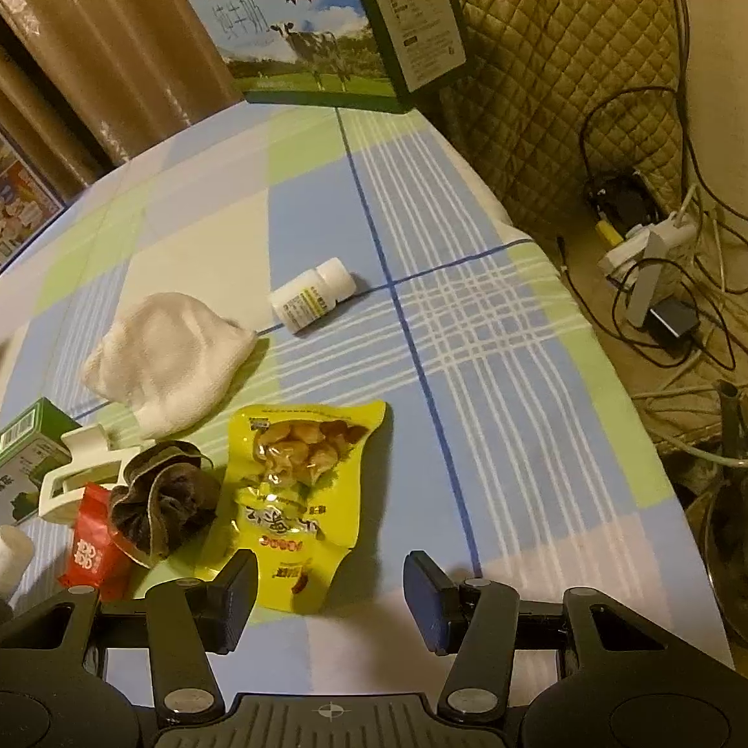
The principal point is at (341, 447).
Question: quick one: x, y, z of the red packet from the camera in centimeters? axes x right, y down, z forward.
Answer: (-12.2, 6.1, 22.0)

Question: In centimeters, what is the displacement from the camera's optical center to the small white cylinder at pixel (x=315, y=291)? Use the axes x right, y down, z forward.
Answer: (-1.1, -8.5, 26.1)

